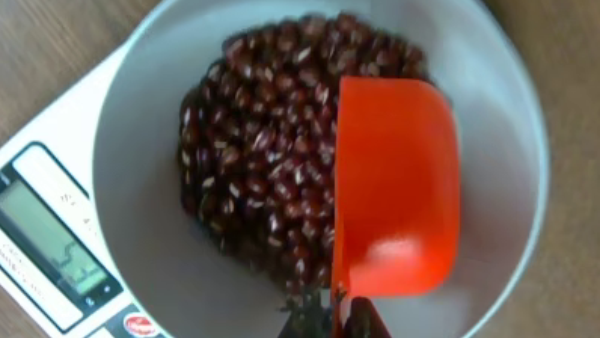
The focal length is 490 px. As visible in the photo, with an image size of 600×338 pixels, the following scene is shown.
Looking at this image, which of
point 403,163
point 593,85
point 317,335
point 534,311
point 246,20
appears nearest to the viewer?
point 317,335

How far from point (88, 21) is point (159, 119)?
85mm

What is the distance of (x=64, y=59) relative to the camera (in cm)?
21.1

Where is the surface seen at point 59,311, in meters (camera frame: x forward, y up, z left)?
(0.218, -0.059, 0.100)

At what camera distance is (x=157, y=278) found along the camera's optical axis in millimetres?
147

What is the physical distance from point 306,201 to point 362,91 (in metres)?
0.060

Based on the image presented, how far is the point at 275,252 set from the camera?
0.557 feet

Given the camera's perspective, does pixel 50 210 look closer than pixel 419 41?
No

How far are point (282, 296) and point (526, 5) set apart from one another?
0.152 meters

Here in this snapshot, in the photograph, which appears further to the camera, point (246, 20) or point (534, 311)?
point (534, 311)

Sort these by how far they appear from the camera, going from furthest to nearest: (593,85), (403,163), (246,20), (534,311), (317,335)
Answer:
1. (534,311)
2. (593,85)
3. (246,20)
4. (403,163)
5. (317,335)

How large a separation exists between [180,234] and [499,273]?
0.099 m

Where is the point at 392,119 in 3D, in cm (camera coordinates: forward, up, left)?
(10.7, 1.1, -2.1)

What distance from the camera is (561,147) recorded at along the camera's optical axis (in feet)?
0.673

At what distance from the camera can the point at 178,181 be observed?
0.167 meters

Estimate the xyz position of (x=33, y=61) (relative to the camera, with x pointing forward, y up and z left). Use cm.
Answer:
(21.2, 4.6, 11.1)

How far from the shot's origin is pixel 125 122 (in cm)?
13.8

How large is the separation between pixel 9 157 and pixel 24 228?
30 mm

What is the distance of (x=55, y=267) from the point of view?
0.212 meters

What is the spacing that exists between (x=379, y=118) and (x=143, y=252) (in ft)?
0.268

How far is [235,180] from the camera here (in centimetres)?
16.4

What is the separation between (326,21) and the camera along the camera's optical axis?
15.4cm

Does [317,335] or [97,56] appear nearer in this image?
[317,335]
